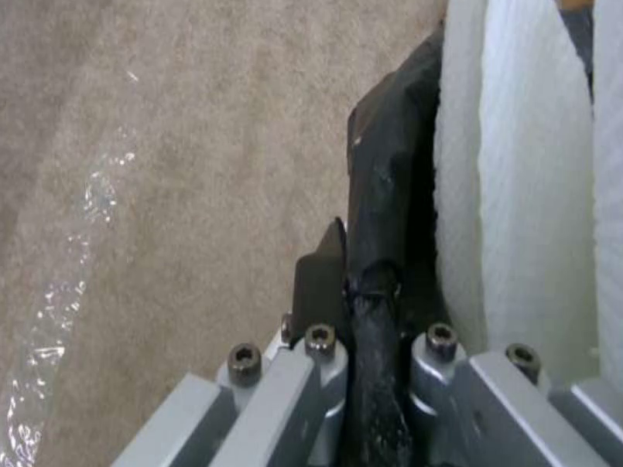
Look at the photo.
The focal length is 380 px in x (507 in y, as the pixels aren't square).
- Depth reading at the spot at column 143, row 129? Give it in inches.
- Maybe 21.6 inches.
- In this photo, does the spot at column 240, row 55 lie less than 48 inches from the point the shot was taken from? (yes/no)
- yes
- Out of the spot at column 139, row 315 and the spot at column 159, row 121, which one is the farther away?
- Probably the spot at column 159, row 121.
